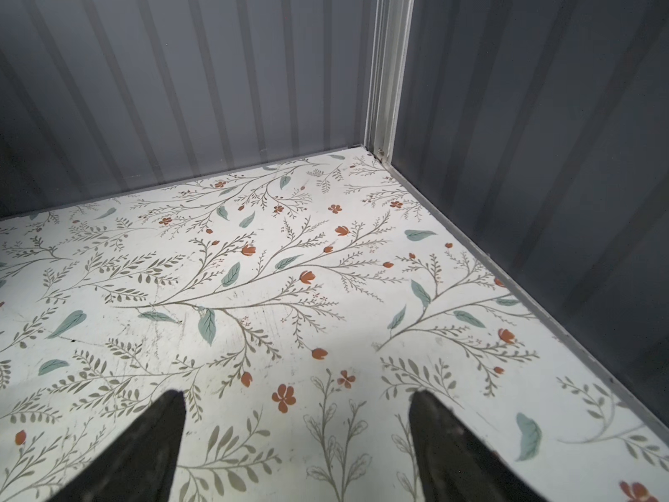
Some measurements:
Query: how far is the spot at pixel [368, 330] from the spot at pixel [376, 432] in real life
Use cm.
Result: approximately 6.9 cm
Query: Straight-line distance, the spot at pixel [133, 62] to the spot at pixel [316, 72], in cm?
Result: approximately 24.4 cm
Query: From this vantage point, how far off is the spot at pixel [133, 62], in cm?
Result: approximately 31.9 cm
Query: Between the spot at pixel [376, 432] and the spot at pixel [114, 346], which is further from where the shot was taken?
Result: the spot at pixel [114, 346]
